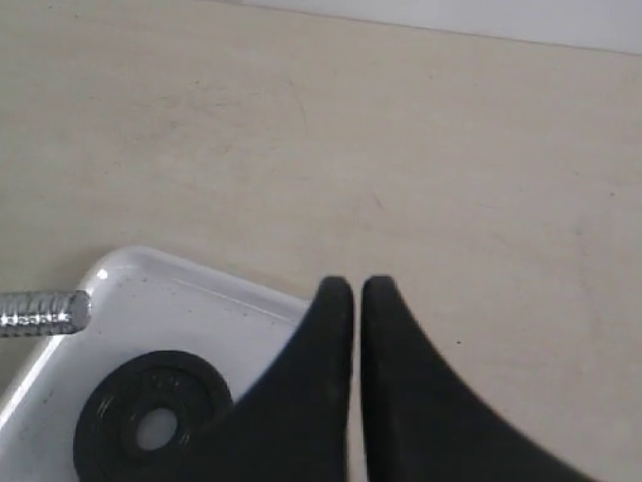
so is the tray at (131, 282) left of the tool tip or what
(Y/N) Y
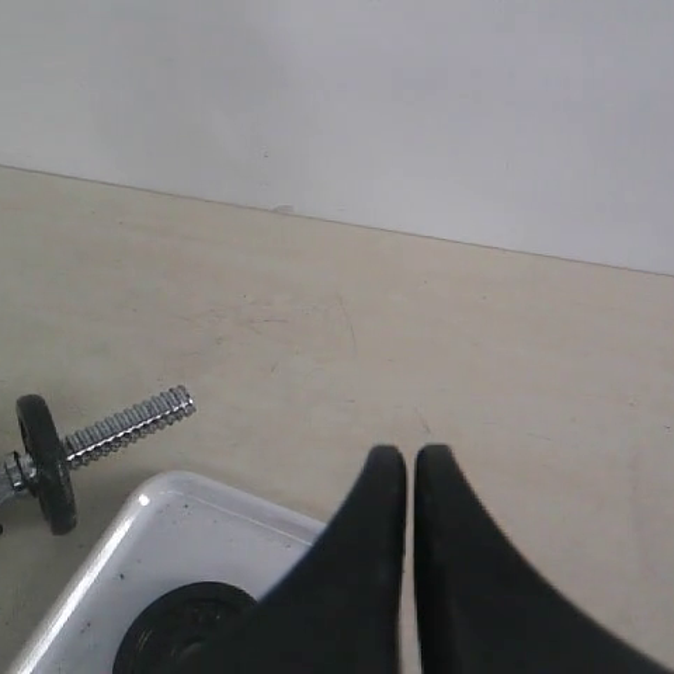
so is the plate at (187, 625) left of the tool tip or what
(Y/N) Y
